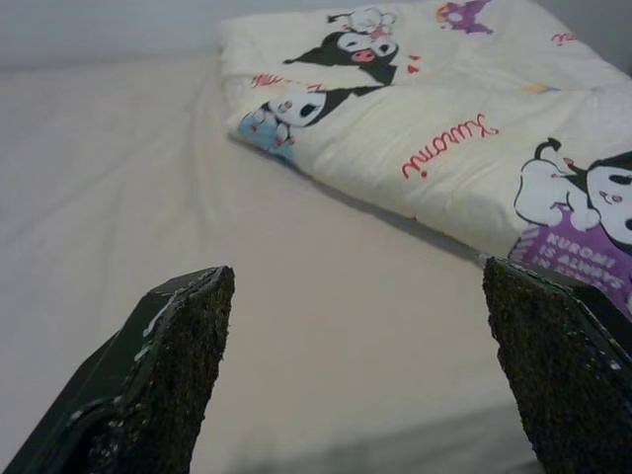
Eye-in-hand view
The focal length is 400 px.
[request] From the camera, how far is the surface at (551,186)? Tell me briefly.
[reply] Roughly 41.6 cm.
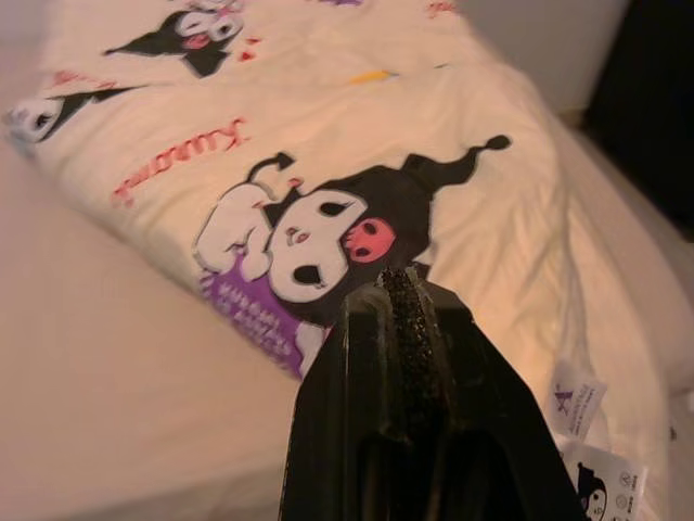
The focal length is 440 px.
[request] From the camera, how far is the blanket at (324,216)? Tell me briefly.
[reply] Roughly 35.2 cm.
